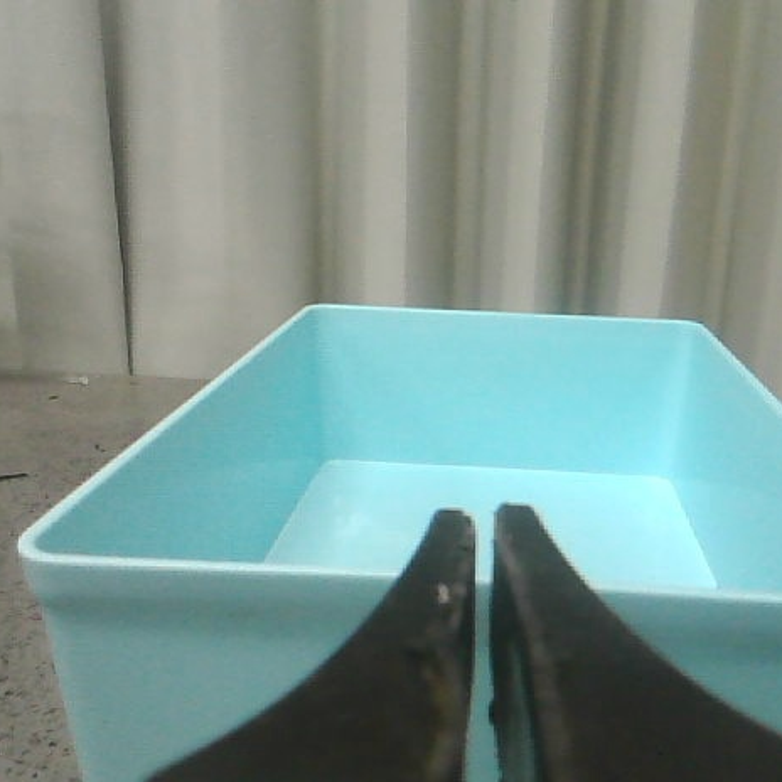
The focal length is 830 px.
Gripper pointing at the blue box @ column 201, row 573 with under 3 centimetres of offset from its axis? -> No
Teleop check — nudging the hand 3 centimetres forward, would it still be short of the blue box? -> Yes
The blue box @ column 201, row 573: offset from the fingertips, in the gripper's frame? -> Left by 6.8 centimetres, down by 4.7 centimetres and forward by 7.9 centimetres
